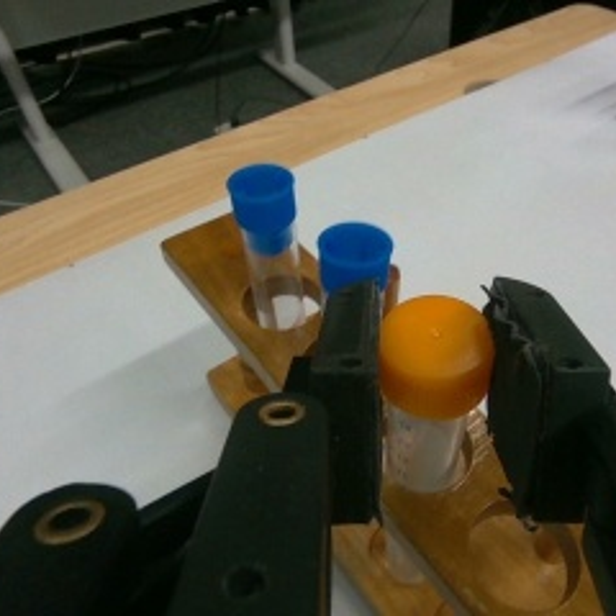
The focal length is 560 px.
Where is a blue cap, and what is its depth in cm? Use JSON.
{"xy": [352, 242], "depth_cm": 10.8}
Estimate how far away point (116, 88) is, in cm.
168.3
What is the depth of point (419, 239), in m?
0.309
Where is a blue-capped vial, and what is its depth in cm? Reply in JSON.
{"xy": [263, 183], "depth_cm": 13.6}
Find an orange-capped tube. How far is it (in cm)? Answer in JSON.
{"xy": [437, 352], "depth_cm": 8.6}
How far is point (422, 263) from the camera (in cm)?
29.6
